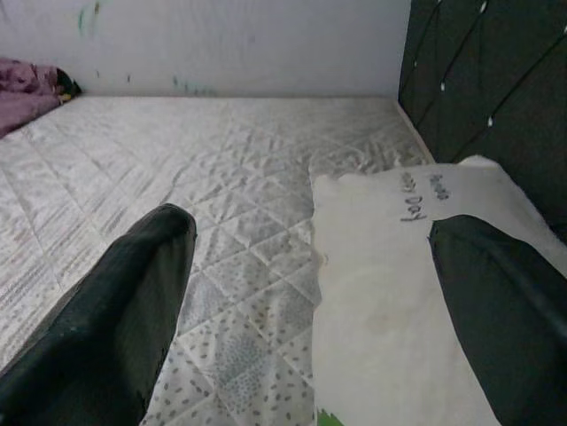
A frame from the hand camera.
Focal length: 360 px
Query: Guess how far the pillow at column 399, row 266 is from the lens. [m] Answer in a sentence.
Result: The pillow at column 399, row 266 lies at roughly 0.407 m from the camera.
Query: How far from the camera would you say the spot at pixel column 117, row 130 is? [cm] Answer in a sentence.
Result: Measured from the camera, the spot at pixel column 117, row 130 is 112.7 cm away.
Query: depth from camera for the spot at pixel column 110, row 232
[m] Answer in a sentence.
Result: The range from the camera to the spot at pixel column 110, row 232 is 0.709 m.
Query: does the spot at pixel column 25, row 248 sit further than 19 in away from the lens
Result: Yes.
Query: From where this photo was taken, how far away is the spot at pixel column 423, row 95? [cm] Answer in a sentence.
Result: The z-distance from the camera to the spot at pixel column 423, row 95 is 102.1 cm.
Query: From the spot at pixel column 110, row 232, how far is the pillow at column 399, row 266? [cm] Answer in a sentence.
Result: Measured point to point, the spot at pixel column 110, row 232 and the pillow at column 399, row 266 are 55.9 cm apart.
